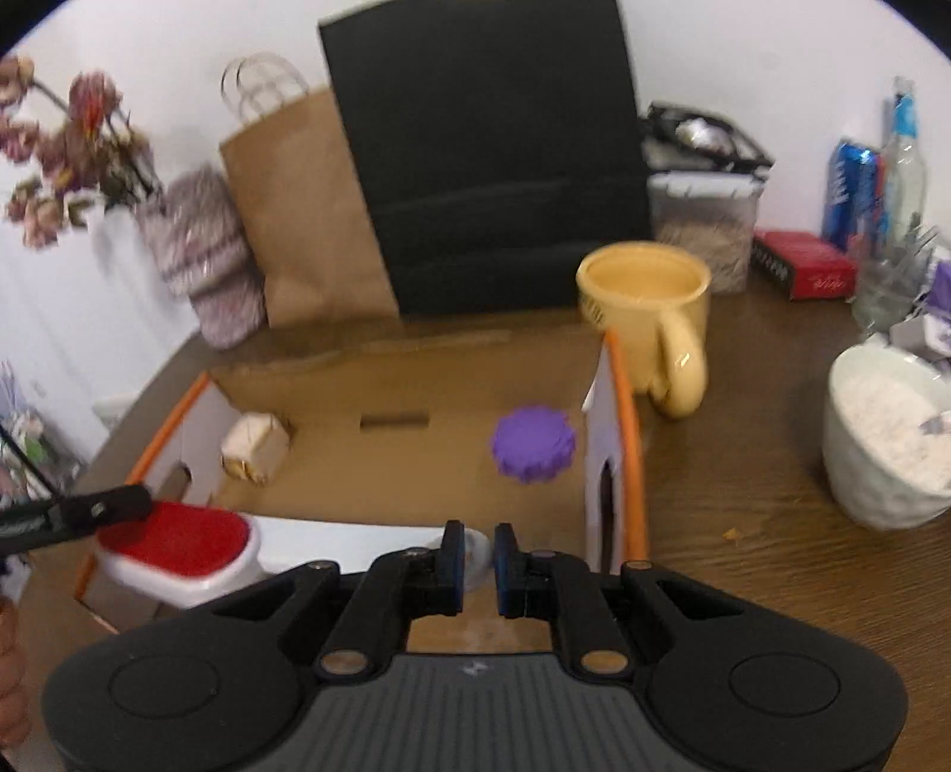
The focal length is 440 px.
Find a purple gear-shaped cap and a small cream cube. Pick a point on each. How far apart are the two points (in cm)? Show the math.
Purple gear-shaped cap: pixel (533, 443), depth ≈ 27.1 cm
Small cream cube: pixel (255, 446), depth ≈ 30.8 cm
Difference across the image ≈ 20.4 cm
Depth difference = 30.8 - 27.1 = 3.7 cm
Straight-line distance = √(difference across the image² + depth difference²) = √(20.4² + 3.7²) = 20.7 cm
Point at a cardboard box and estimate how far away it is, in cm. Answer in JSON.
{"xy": [391, 424], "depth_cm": 33.5}
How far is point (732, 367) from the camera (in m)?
0.302
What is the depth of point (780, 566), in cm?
19.2
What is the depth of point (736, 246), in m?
0.334
